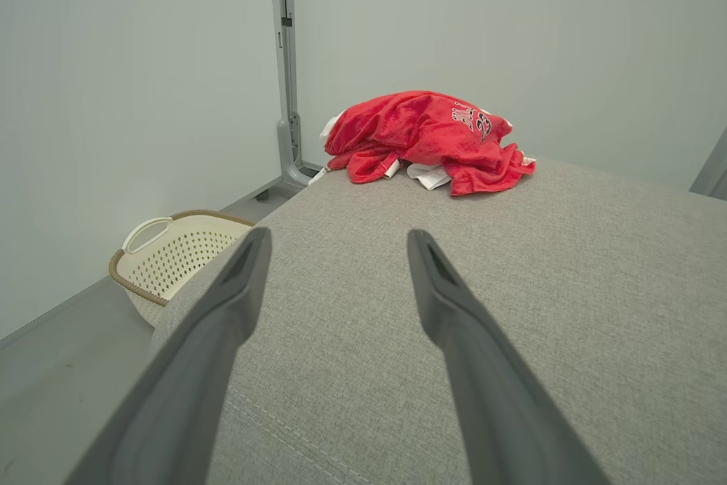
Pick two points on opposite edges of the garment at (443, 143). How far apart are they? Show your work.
Physical size ≈ 24.5 cm
Opposite edges: (331, 129), (523, 154)
Apparent size = √((523 − 331)² + (154 − 129)²) = 194 px
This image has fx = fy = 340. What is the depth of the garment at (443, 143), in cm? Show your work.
Distance from the camera = focal length × physical size ÷ apparent size = 340 × 24.5 ÷ 194 = 42.9 cm
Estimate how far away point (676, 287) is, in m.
0.255
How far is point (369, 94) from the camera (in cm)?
90.5
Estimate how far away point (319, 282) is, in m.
0.281
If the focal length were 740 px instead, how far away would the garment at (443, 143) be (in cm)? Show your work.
Distance from the camera = focal length × physical size ÷ apparent size = 740 × 24.5 ÷ 194 = 93.5 cm
